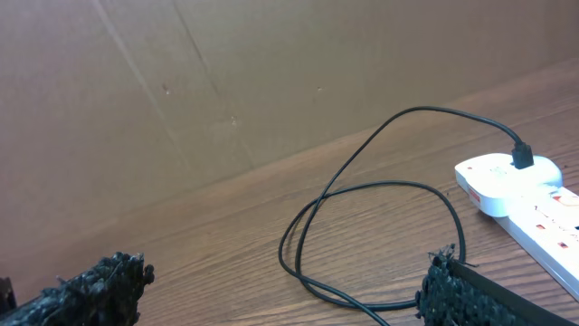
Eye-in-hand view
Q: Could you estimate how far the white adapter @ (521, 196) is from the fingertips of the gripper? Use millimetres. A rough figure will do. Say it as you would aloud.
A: Two hundred sixty-two millimetres.
